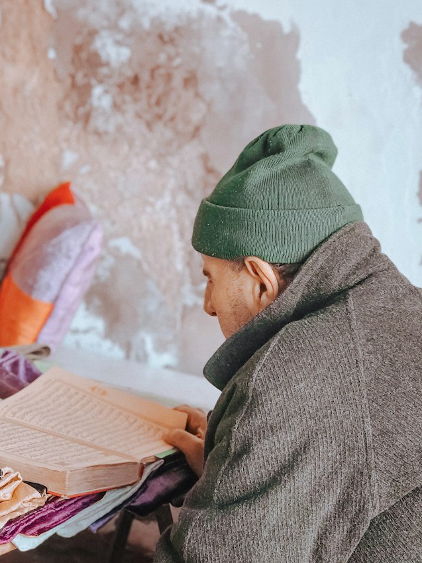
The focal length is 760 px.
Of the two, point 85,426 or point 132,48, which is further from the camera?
point 132,48

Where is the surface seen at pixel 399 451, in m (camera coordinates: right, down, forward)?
(0.24, 0.22, 1.00)

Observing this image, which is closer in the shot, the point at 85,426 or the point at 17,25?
the point at 85,426

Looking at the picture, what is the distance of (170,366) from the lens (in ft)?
8.41

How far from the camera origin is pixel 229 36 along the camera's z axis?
2.28 m

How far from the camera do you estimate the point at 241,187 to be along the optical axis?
1.19 meters

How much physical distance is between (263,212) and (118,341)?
154cm

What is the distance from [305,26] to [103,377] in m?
1.19

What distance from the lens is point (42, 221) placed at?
2.46 m

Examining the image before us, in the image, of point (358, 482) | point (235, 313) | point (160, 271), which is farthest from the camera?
point (160, 271)

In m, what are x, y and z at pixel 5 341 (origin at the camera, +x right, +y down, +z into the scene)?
(-0.67, 0.19, 2.45)

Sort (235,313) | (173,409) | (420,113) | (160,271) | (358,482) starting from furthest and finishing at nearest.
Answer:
(160,271), (420,113), (173,409), (235,313), (358,482)

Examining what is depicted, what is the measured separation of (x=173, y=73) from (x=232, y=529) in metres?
1.69

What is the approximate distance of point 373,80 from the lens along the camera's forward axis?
2.13 meters

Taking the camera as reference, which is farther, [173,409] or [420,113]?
[420,113]

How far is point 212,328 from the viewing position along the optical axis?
2.47 metres

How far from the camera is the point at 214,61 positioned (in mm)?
2312

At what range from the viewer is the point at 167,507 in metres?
1.72

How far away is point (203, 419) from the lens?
1.63 metres

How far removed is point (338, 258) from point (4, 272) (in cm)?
181

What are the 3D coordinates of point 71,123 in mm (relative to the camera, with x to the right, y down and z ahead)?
(-476, -538, 2545)

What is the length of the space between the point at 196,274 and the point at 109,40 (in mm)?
812

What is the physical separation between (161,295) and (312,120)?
76 cm
